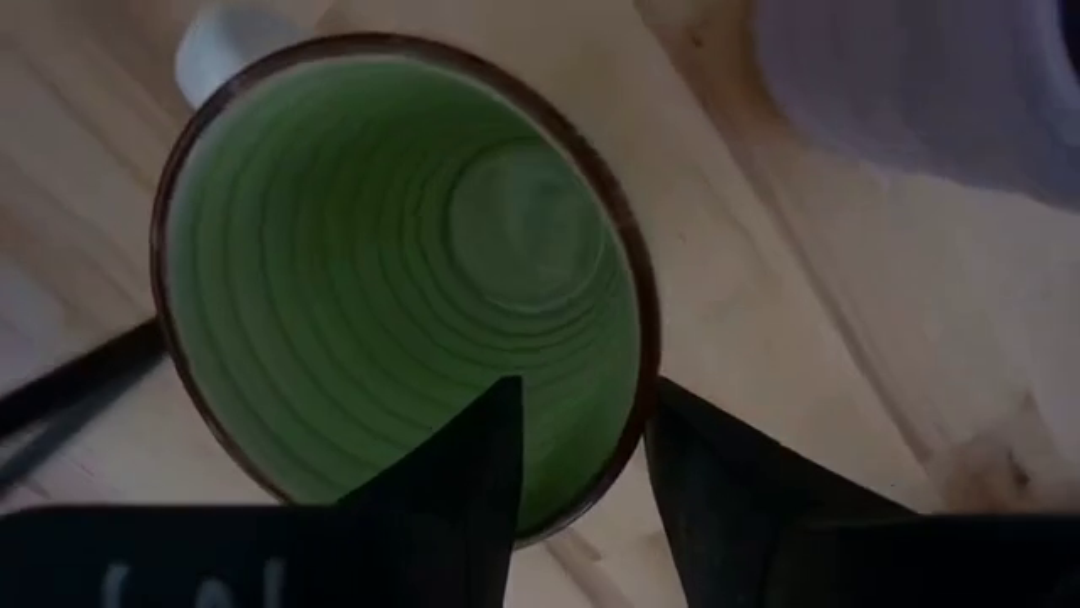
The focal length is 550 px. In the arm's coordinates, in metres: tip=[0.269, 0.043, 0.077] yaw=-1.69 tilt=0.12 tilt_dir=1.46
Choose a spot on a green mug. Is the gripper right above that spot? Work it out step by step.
Green mug: at (399, 254)
Spot straight below the gripper: (594, 404)
Offset right in the image ≈ -0.056 m
Offset up in the image ≈ 0.017 m
Image right, in the arm's axes = (cos(yaw), sin(yaw)) = (cos(-1.69), sin(-1.69)) = (-0.119, -0.993)
Image up, in the arm's axes = (-sin(yaw), cos(yaw)) = (0.993, -0.119)
Move = offset right · image right + offset up · image up = -0.056 · (-0.119, -0.993) + 0.017 · (0.993, -0.119) = (0.024, 0.054) m
Goal = tip + move = (0.269, 0.043) + (0.024, 0.054) = (0.293, 0.097) m
Length of the move = √(0.024² + 0.054²) = 0.059 m
Lined up (within 0.02 m)? 0.059 ≥ 0.02, so no
